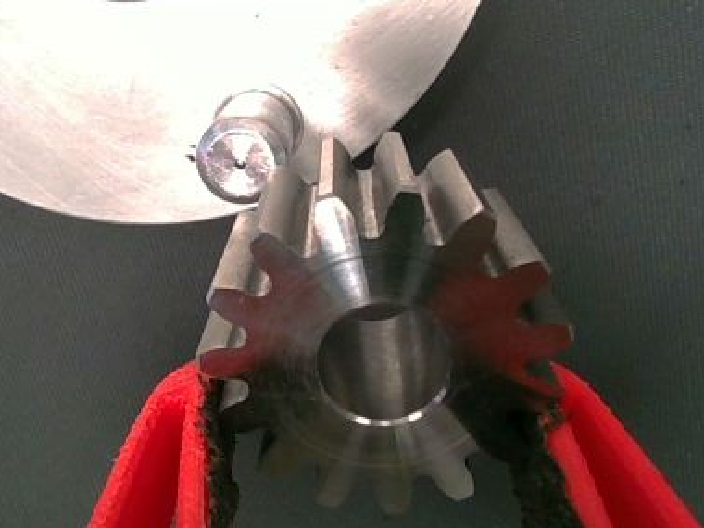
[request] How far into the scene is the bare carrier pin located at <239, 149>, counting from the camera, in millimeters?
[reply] 123 millimeters
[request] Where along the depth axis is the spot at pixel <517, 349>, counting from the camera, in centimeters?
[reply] 8.1 centimeters
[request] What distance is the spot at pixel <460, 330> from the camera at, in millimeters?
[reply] 80 millimeters
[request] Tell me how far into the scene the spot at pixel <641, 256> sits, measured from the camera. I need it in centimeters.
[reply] 15.5 centimeters
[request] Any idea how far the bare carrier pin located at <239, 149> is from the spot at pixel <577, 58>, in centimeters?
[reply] 6.7 centimeters
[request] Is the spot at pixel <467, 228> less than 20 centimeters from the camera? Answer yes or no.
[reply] Yes
